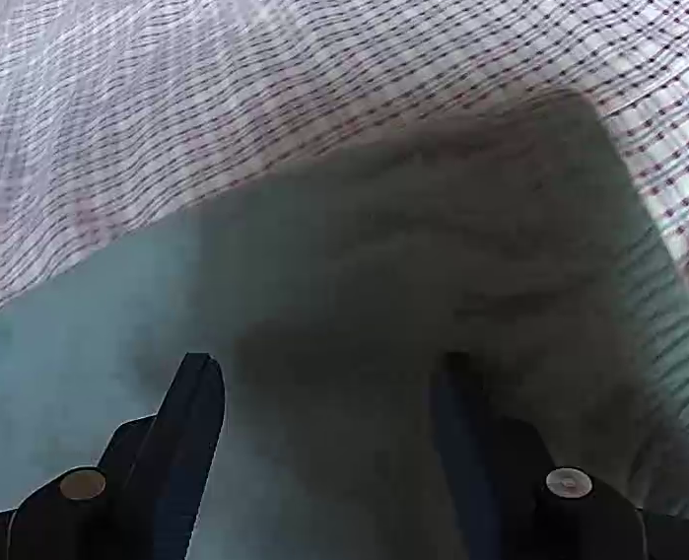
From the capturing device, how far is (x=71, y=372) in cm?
17.9

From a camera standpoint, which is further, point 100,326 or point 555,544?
point 100,326

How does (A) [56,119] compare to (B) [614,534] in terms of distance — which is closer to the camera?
(B) [614,534]

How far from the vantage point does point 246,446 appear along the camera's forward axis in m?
0.144

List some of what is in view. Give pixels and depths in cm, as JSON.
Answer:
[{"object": "pants", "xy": [92, 361], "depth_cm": 17.7}]

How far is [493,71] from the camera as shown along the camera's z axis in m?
0.192

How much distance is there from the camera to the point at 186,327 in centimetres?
16.6

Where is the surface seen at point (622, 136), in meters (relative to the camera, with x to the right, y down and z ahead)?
(0.084, -0.041, 0.165)

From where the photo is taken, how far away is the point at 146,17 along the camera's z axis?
30.9 cm

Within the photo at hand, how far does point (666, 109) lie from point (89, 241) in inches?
8.23

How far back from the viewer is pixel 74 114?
0.279m

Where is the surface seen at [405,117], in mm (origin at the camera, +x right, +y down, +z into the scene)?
(20, -53, 194)

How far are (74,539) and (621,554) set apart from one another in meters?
0.066

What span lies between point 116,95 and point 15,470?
184 millimetres

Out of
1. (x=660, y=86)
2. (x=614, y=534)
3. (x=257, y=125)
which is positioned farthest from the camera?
(x=257, y=125)

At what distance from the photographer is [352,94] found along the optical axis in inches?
8.24

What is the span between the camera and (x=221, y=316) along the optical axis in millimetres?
163

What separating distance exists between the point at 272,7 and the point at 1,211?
0.163 meters
